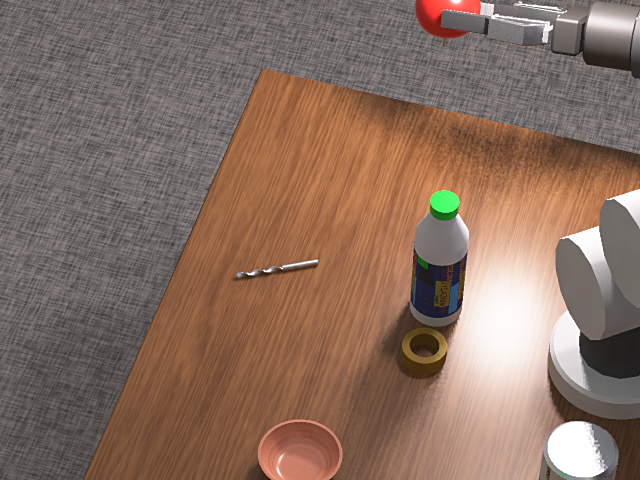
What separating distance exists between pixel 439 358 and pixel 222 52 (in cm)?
126.7

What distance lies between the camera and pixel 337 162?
2.786 meters

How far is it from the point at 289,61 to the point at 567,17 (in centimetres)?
112.1

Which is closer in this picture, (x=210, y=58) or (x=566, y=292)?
(x=566, y=292)

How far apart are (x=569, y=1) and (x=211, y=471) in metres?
1.543

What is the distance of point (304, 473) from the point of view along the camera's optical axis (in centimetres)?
250.5

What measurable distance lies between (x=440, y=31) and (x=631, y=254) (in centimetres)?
50.6

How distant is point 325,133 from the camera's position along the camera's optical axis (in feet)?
9.233

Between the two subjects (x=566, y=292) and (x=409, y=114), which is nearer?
(x=566, y=292)

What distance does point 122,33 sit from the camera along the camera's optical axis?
12.377 ft

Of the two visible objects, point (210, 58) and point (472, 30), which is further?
point (210, 58)

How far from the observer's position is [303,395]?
257.4 centimetres

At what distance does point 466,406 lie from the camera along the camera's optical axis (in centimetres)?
256.8

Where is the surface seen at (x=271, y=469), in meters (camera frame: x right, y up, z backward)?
(-0.050, -0.234, -2.501)

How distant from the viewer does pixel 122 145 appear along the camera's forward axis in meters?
3.623

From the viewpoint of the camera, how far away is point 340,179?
2.769 m

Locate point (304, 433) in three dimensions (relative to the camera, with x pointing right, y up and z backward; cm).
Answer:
(-1.6, -20.0, -252.5)
